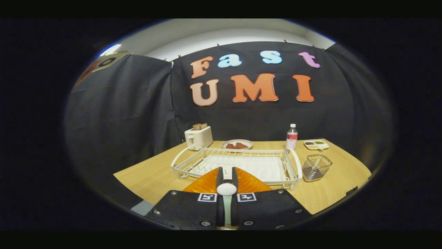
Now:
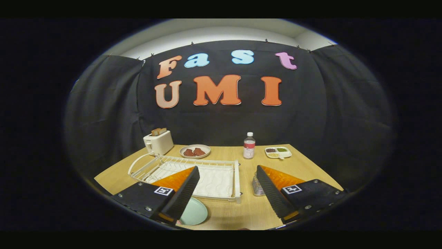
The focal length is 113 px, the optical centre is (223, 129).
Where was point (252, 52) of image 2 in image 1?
[278, 53]
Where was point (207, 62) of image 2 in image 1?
[240, 62]
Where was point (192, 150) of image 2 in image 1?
[234, 144]
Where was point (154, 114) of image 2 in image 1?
[189, 112]
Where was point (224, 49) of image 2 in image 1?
[252, 50]
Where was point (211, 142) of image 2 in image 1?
[251, 137]
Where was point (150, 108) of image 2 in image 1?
[184, 107]
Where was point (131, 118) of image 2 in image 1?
[165, 116]
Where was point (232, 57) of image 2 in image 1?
[262, 57]
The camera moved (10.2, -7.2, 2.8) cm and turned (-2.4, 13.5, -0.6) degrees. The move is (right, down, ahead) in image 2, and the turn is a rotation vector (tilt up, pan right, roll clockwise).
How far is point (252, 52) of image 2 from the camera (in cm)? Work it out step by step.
Match in image 1: (278, 53)
Lens distortion: too large to triangulate
Estimated depth ≈ 71.1 cm
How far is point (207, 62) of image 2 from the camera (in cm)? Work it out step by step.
Match in image 1: (240, 62)
Lens distortion: too large to triangulate
Estimated depth ≈ 76.7 cm
